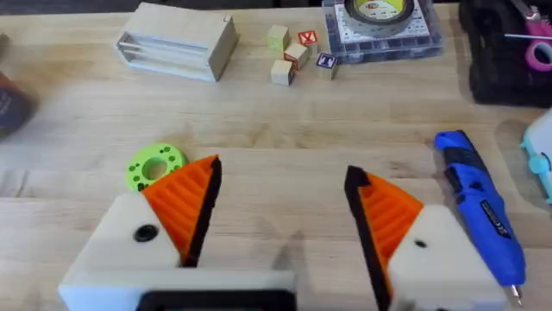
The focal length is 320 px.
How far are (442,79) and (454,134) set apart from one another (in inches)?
5.11

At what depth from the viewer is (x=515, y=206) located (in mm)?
423

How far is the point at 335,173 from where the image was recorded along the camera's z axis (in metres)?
0.46

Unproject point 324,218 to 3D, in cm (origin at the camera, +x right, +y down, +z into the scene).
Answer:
(6.2, 9.2, 43.5)

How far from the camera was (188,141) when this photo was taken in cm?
50.7

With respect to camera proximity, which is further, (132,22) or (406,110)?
(132,22)

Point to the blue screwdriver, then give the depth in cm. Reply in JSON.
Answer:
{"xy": [478, 203], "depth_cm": 38.9}

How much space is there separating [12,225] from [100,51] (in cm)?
34.1

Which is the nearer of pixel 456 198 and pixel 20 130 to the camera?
pixel 456 198

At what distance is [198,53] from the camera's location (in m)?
0.54

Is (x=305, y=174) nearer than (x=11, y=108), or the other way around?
(x=305, y=174)

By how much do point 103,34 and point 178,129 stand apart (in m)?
0.30

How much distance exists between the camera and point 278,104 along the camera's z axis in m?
0.53

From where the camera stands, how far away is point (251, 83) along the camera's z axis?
0.55 metres

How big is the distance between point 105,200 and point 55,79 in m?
0.29

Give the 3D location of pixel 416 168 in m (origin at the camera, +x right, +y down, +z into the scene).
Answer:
(0.197, 0.026, 0.457)

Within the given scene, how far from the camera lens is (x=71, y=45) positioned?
2.060ft

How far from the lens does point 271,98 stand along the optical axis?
1.746 feet
